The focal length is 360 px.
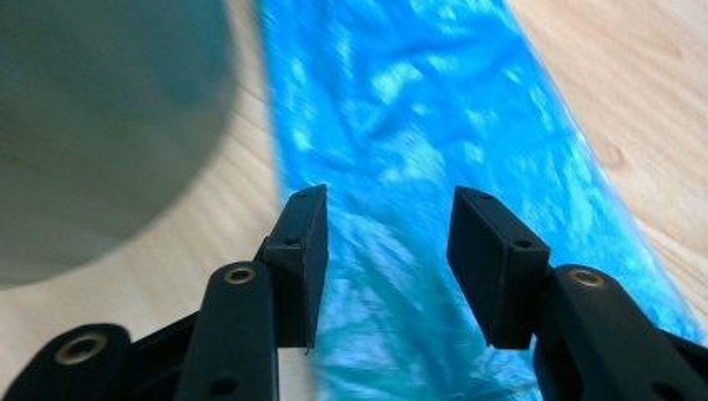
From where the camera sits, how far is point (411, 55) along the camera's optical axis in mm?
154

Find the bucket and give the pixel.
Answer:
(101, 124)

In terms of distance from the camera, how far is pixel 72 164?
137 mm

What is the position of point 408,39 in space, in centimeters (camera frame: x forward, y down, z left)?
(15.7, -7.0, -2.4)

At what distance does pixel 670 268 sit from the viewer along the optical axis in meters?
0.12

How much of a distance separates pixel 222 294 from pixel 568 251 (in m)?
0.12

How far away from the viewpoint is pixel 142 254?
0.13 m

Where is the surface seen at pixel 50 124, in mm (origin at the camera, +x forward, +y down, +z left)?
(143, -30, 120)

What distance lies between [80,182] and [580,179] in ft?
0.61

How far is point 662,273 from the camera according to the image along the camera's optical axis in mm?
123

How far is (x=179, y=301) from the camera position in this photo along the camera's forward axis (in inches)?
4.72

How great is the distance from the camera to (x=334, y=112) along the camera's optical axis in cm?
14.4

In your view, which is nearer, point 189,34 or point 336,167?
point 336,167

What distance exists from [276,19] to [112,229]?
0.353ft

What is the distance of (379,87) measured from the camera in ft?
0.49

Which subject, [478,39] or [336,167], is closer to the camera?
[336,167]

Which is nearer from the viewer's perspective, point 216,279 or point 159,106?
point 216,279

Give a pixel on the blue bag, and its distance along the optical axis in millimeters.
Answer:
[418,109], 145 millimeters

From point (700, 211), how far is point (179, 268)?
187 mm
